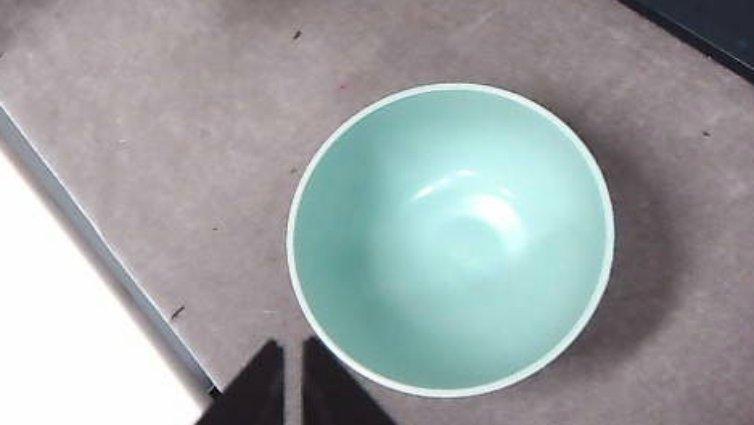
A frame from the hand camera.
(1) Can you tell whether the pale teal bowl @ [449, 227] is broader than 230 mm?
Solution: No
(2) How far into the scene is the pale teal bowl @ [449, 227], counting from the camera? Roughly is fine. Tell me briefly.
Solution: Roughly 323 mm from the viewpoint.
